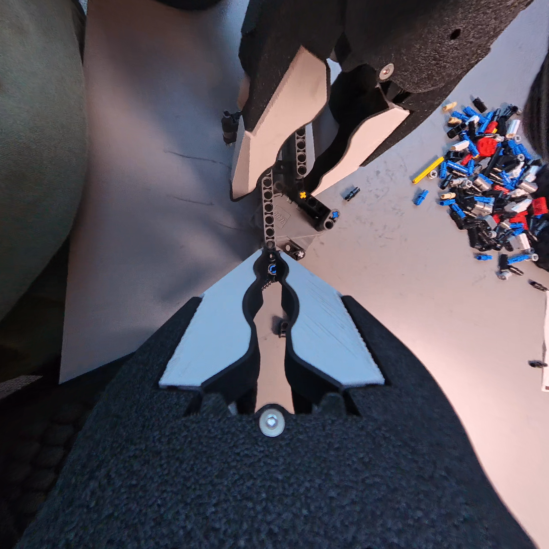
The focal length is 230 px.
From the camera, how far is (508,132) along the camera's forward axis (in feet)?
0.78

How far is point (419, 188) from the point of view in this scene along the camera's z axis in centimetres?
22.7

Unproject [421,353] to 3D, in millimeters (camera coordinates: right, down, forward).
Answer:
(142, 77, 223)

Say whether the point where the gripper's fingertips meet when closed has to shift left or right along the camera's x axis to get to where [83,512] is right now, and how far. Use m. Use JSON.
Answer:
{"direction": "left", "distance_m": 0.033}

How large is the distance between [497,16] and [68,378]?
312 millimetres

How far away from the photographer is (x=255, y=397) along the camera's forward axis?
0.653ft

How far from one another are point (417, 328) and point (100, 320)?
0.918 ft

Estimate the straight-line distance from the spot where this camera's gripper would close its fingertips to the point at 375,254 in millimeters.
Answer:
117

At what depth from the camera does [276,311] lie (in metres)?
0.20

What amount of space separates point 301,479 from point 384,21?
0.14 meters

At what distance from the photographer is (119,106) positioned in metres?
0.19

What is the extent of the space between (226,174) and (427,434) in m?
0.21

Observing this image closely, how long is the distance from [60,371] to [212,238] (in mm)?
155

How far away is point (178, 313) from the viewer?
0.09 meters

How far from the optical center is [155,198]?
7.49 inches

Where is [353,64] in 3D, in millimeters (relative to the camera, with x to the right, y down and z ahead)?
(32, -85, 93)

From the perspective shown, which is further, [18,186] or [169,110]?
[169,110]

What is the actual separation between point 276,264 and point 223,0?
9.75 inches

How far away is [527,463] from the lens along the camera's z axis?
0.779 ft

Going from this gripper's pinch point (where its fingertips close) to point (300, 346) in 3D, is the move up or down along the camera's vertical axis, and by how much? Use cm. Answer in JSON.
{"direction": "down", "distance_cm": 3.8}

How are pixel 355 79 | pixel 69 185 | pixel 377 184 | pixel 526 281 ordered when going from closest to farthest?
pixel 355 79 → pixel 69 185 → pixel 377 184 → pixel 526 281

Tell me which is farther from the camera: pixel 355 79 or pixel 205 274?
pixel 205 274

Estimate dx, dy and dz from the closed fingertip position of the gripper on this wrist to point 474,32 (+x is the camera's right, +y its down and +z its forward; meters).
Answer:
(0.077, -0.079, -0.064)

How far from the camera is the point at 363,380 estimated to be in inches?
2.54

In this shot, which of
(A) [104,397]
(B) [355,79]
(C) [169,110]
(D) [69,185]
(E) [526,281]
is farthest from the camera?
(E) [526,281]

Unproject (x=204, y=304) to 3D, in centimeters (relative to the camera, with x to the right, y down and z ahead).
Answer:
(-2.8, 1.2, 9.1)

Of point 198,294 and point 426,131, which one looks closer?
point 198,294
